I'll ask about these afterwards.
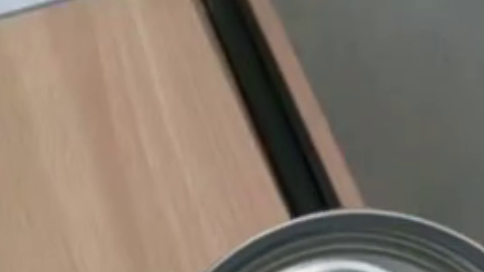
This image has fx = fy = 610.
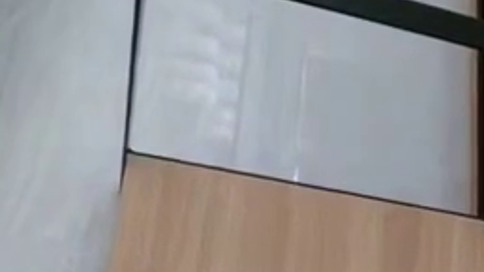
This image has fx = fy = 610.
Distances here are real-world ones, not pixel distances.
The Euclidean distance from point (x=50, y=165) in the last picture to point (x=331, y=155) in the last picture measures 16 centimeters.
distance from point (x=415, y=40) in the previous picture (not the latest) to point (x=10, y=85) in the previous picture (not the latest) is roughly 124 centimeters
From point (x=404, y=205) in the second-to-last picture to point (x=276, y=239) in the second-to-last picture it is 118 centimeters.
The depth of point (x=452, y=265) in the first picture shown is 8 centimeters.
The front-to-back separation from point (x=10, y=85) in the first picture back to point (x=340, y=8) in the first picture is 115 centimeters.
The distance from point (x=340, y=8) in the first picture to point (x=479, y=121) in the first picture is 40 centimeters.
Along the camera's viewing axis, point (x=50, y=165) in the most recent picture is 33 centimeters out.
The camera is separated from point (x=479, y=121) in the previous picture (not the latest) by 131 centimeters.
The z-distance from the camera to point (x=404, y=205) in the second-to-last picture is 121 centimeters.
